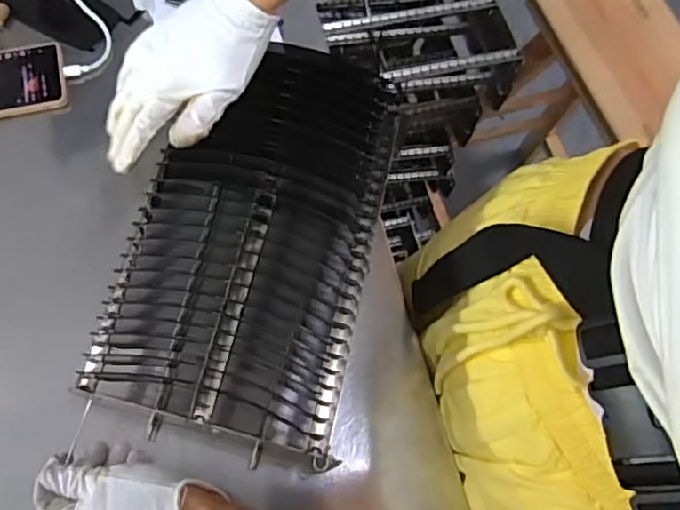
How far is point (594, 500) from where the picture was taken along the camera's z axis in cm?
35.4

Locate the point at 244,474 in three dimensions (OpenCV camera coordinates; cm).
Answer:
(-7.6, 17.4, 47.5)

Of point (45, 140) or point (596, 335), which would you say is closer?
point (596, 335)

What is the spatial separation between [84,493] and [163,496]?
0.06m

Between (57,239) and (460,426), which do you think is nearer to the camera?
(460,426)

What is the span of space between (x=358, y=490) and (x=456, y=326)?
156 mm

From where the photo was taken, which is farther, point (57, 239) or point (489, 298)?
point (57, 239)

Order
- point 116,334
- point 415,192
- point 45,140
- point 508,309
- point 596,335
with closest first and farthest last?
point 596,335, point 508,309, point 116,334, point 45,140, point 415,192

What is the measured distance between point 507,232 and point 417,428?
0.20m

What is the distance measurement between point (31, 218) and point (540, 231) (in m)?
0.45

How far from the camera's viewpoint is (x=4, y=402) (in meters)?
0.48

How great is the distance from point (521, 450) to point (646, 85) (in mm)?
674

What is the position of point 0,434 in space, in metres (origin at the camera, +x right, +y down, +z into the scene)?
(-0.275, 0.145, 0.472)

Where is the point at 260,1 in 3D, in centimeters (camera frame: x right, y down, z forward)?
(-5.6, -18.0, 42.6)

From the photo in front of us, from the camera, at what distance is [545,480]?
371 mm

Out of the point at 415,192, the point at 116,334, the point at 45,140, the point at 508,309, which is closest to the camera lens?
the point at 508,309

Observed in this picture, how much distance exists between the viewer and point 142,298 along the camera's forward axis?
476mm

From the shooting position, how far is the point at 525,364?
38.3cm

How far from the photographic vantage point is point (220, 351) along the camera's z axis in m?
0.47

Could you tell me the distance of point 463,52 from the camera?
89.0 centimetres

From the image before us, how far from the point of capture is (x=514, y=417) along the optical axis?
1.283 ft

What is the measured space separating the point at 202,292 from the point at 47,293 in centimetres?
15.6

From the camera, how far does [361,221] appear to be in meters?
0.50
